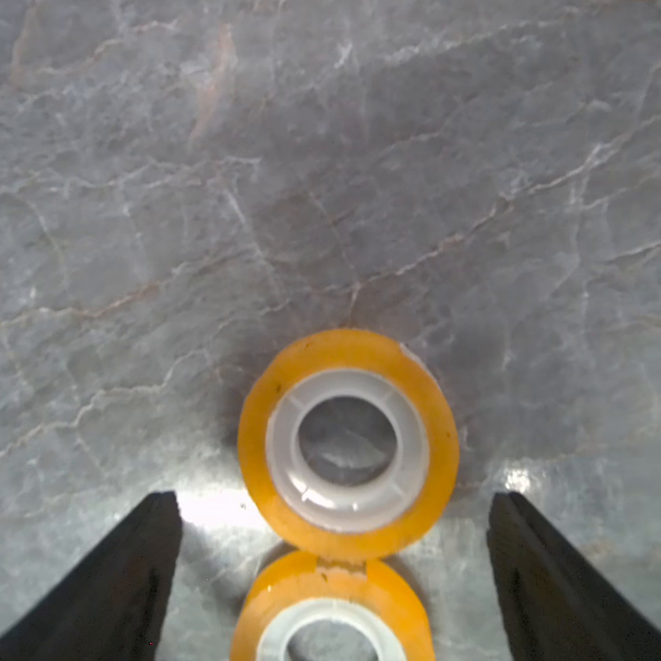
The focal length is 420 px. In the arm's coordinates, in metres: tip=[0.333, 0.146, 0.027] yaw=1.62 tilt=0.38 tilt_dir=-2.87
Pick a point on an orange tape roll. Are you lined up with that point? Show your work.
Orange tape roll: at (353, 524)
Spot straight below the gripper: (336, 480)
Offset right in the picture ≈ 0.005 m
Offset up in the picture ≈ -0.008 m
Picture right, in the arm's axes = (cos(yaw), sin(yaw)) = (cos(1.62), sin(1.62)) = (-0.049, 0.999)
Picture up, in the arm's axes = (-sin(yaw), cos(yaw)) = (-0.999, -0.049)
Move = offset right · picture right + offset up · picture up = 0.005 · (-0.049, 0.999) + (-0.008) · (-0.999, -0.049) = (0.008, 0.005) m
Target = tip + move = (0.333, 0.146) + (0.008, 0.005) = (0.341, 0.151) m
Length of the move = √(0.008² + 0.005²) = 0.009 m
Lined up (within 0.02 m)? 0.009 < 0.02, so yes
